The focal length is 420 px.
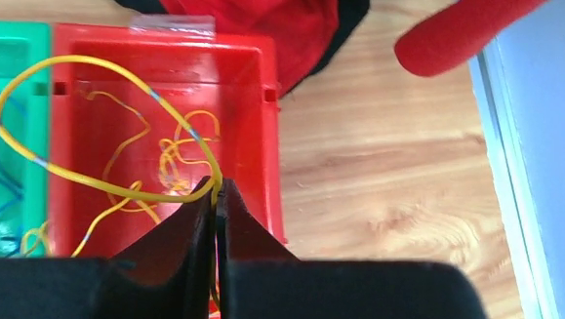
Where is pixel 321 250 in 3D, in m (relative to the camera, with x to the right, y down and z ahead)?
(0.028, 0.067, 0.323)

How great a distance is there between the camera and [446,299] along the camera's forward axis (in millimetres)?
34

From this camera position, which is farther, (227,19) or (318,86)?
(318,86)

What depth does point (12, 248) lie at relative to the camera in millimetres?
252

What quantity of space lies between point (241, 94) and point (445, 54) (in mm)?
119

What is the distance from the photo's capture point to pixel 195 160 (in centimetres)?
29.1

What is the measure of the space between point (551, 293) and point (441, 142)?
20.1cm

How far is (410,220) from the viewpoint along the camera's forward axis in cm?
34.9

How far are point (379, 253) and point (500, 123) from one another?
0.607 ft

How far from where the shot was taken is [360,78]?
0.345 metres

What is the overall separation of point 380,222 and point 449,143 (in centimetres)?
9.3

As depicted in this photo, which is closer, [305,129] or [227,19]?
[227,19]

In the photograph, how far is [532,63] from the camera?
16.80 inches

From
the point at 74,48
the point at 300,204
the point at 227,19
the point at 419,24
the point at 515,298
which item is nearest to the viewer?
the point at 74,48

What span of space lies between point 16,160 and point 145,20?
13.2 cm

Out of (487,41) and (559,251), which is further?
(559,251)

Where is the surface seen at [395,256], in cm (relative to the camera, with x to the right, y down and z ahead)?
(8.7, 7.5, 34.3)

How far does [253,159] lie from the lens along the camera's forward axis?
0.247 m

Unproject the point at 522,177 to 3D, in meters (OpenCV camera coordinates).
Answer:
(0.232, 0.016, 0.438)

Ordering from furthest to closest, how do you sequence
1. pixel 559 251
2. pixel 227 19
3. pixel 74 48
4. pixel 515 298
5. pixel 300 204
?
1. pixel 559 251
2. pixel 515 298
3. pixel 300 204
4. pixel 227 19
5. pixel 74 48

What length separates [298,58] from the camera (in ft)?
1.016

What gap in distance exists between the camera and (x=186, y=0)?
0.888 feet

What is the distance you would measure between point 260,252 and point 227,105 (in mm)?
221
